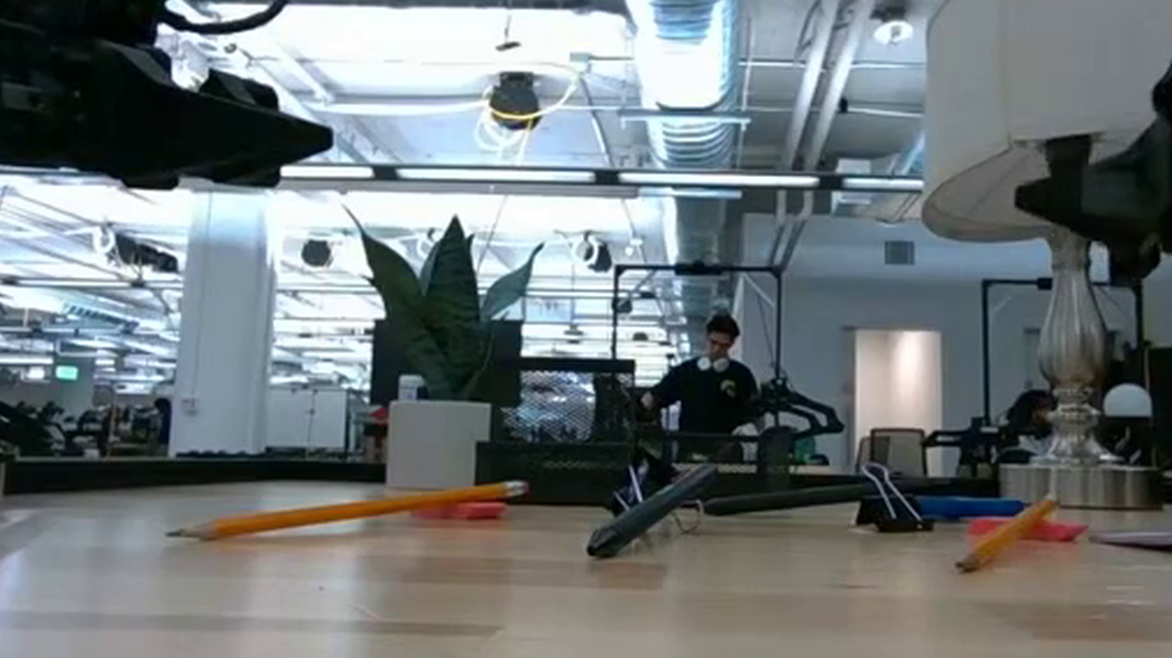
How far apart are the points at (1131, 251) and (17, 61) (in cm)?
55.3
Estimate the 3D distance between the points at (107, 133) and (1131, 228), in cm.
50.5
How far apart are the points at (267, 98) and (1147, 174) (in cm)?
51.3
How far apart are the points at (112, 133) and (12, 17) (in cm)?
5.3
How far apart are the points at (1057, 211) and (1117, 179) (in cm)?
3.5
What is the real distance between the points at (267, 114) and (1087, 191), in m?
0.427
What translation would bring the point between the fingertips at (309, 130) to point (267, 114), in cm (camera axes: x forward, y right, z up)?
-2.1, -0.9, 0.1
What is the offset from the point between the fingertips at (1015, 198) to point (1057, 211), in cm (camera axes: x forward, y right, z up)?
-1.5, 1.7, -1.1
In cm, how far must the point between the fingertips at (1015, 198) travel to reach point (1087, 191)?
3.8
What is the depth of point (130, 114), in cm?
34.7
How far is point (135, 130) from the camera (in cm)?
35.0
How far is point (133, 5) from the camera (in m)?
0.378
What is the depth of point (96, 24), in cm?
36.3
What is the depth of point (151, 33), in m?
0.395
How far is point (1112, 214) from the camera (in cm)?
41.1
